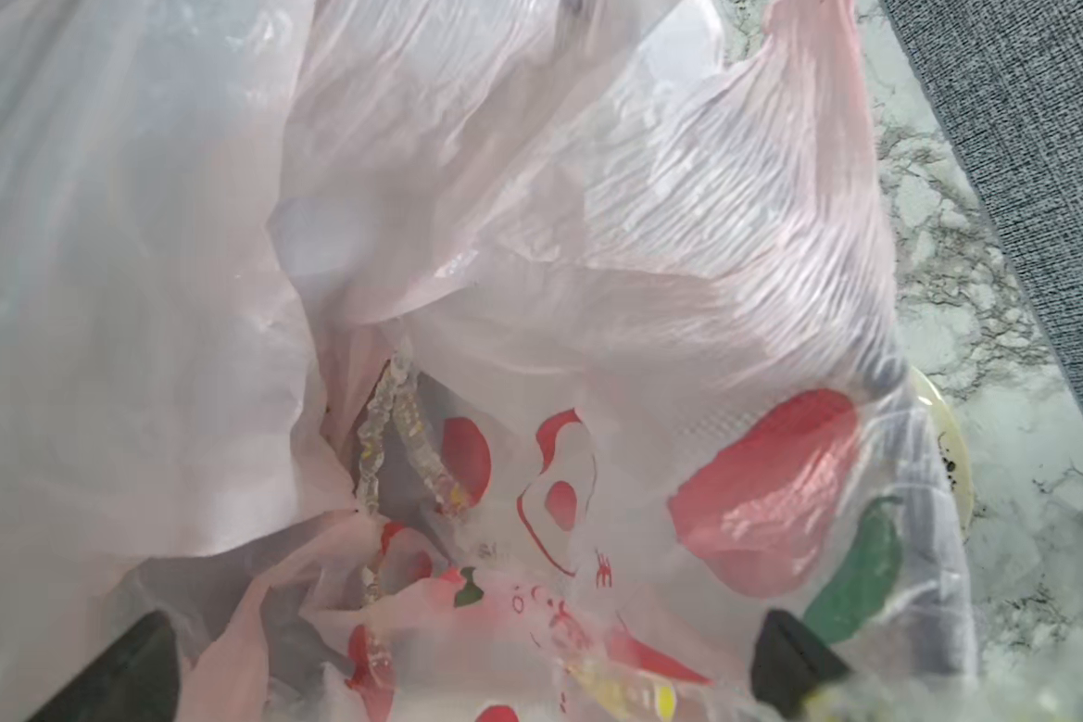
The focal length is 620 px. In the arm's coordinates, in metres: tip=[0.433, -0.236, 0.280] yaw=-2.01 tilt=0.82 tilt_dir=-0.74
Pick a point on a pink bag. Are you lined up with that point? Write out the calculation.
Pink bag: pixel (610, 269)
Spot straight below the gripper: (307, 541)
Gap right in the picture ≈ 0.048 m
Gap up in the picture ≈ 0.070 m
Picture right, in the arm's axes = (cos(yaw), sin(yaw)) = (cos(-2.01), sin(-2.01)) = (-0.425, -0.905)
Picture up, in the arm's axes = (-sin(yaw), cos(yaw)) = (0.905, -0.425)
Move = gap right × picture right + gap up × picture up = 0.048 × (-0.425, -0.905) + 0.070 × (0.905, -0.425) = (0.043, -0.073) m
New position = tip + move = (0.433, -0.236) + (0.043, -0.073) = (0.476, -0.309) m
Distance to move = √(0.043² + (-0.073)²) = 0.085 m
Lined up (within 0.02 m)? 0.085 ≥ 0.02, so no
